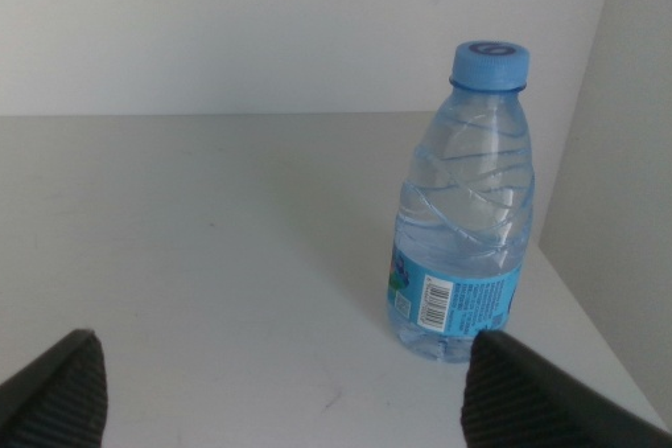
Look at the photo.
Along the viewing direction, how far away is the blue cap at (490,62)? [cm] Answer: 24.6 cm
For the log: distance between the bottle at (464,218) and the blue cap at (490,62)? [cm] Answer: 7.0 cm
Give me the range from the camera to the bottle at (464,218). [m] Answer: 0.274 m
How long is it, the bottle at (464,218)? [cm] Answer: 16.3 cm
